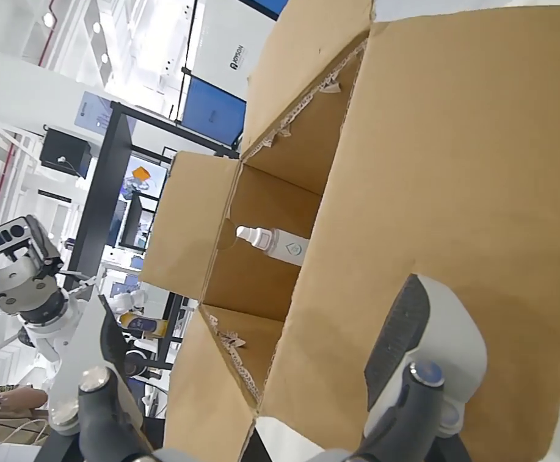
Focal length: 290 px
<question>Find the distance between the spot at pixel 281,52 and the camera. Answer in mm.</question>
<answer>The camera is 330mm from the spot at pixel 281,52.</answer>
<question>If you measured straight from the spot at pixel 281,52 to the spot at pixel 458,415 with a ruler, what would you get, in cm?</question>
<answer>Roughly 35.1cm.</answer>
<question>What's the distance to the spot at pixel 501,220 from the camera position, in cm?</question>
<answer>Estimated at 13.6cm.</answer>
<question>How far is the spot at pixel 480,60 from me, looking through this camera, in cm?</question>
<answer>Looks like 15.4cm.</answer>
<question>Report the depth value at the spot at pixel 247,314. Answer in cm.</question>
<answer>Somewhere near 48.0cm.</answer>
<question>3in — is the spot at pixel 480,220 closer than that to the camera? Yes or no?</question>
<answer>No</answer>
